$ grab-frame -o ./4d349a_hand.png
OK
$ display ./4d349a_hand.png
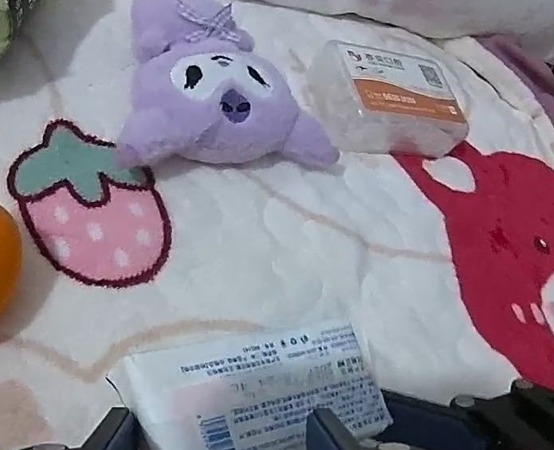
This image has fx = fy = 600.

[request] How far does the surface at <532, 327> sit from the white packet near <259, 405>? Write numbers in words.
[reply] twenty-two centimetres
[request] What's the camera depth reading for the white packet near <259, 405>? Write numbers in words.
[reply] fifteen centimetres
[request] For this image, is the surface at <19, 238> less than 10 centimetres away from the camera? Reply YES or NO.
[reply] NO
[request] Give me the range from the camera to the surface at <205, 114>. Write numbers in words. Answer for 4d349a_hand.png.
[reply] twenty-five centimetres
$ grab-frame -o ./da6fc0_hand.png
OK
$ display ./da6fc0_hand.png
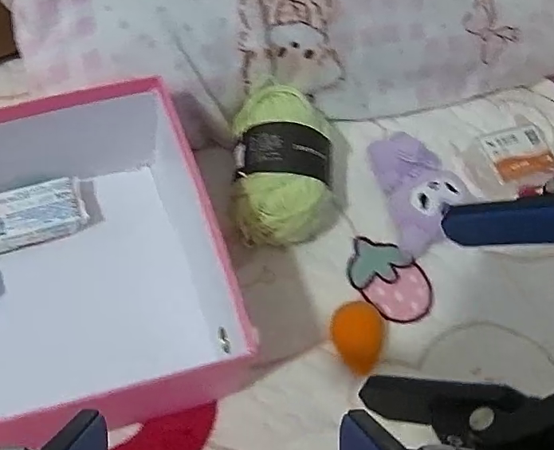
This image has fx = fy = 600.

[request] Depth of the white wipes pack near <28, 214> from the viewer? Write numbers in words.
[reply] forty-two centimetres
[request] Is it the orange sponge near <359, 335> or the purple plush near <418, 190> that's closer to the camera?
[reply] the orange sponge
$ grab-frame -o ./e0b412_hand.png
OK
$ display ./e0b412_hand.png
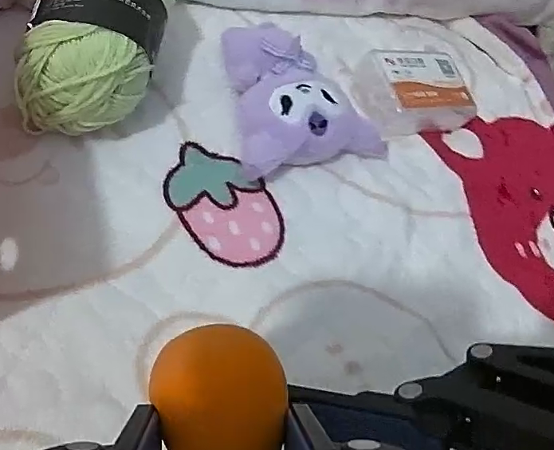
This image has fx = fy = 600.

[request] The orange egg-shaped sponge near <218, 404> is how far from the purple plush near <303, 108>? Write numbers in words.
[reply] twenty-four centimetres
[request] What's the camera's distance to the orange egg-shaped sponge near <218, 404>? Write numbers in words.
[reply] fourteen centimetres
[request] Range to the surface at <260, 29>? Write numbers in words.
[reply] thirty-eight centimetres
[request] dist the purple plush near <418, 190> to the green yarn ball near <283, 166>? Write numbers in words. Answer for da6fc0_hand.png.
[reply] thirteen centimetres
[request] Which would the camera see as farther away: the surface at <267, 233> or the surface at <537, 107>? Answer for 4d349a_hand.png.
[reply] the surface at <537, 107>
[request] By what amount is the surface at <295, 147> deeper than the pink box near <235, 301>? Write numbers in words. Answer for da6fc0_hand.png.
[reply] eleven centimetres
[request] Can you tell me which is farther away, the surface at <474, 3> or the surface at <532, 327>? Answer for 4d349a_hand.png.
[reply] the surface at <474, 3>
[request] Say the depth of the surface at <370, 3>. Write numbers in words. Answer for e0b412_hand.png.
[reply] forty-six centimetres
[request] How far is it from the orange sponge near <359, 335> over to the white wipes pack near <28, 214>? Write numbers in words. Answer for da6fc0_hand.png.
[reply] twenty-six centimetres
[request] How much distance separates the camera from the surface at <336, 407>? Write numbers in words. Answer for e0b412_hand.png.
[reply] sixteen centimetres
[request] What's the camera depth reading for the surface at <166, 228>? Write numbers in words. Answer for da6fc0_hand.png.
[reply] forty-six centimetres
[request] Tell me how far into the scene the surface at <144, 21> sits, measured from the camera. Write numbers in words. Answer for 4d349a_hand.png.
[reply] twenty-seven centimetres
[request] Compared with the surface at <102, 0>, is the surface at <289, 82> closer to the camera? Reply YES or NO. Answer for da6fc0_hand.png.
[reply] NO
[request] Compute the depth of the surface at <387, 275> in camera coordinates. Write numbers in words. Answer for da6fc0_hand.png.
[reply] forty-eight centimetres
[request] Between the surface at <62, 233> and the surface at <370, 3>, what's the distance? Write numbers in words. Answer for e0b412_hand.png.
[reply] thirty-one centimetres
